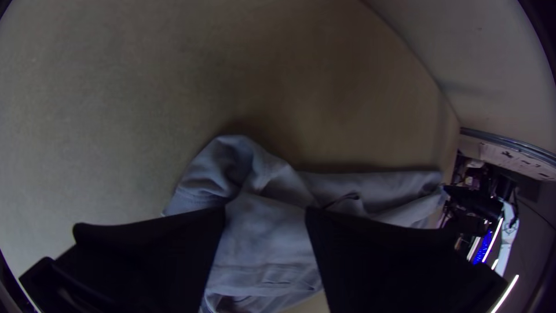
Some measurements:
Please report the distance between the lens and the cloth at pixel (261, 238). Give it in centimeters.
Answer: 12.9 centimeters.
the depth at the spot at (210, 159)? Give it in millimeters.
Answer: 125 millimeters.
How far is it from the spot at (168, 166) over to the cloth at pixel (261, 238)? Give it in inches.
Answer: 3.3 inches.
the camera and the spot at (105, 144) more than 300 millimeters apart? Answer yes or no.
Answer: No.
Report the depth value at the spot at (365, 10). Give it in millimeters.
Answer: 187 millimeters.
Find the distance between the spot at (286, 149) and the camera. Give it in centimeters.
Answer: 17.6 centimeters.
